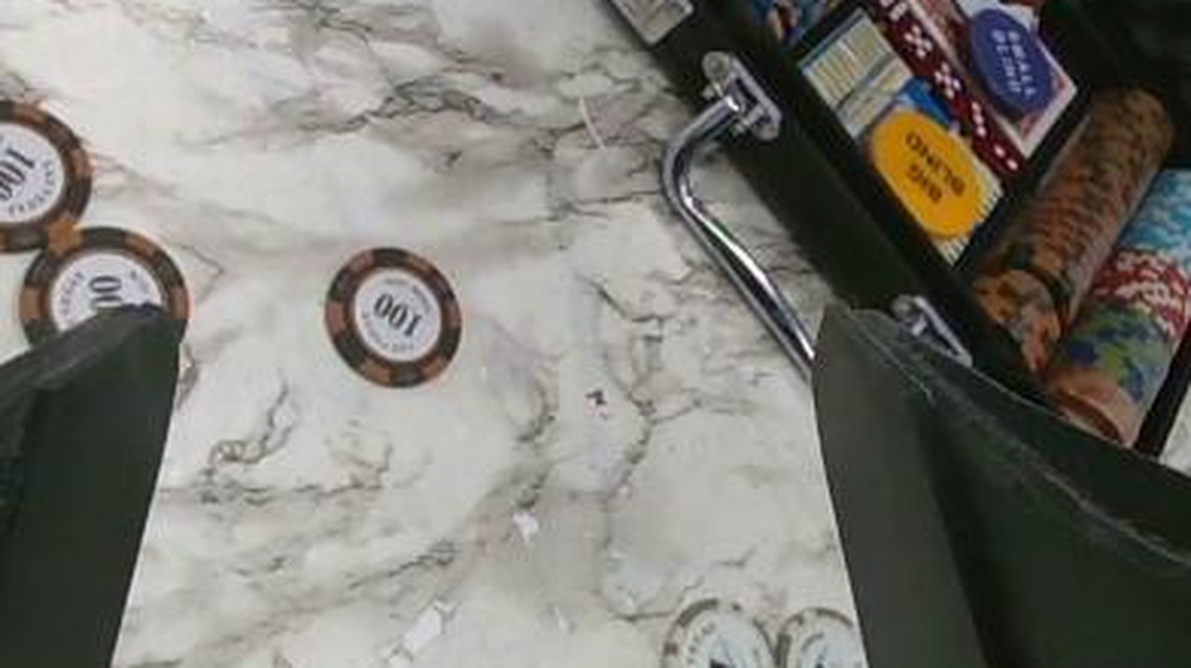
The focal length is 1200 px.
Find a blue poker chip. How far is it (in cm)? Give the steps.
Location: (1010, 59)
Edge pixels: (994, 10), (1029, 114)
Span in pixels = √((1029 − 994)² + (114 − 10)²) = 110 px
Real span ≈ 4.6 cm
Distance = focal length × real span / span in pixels = 1200 × 4.6 / 110 = 50.2 cm
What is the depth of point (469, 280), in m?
0.35
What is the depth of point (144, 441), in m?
0.14
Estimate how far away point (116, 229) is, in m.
0.30
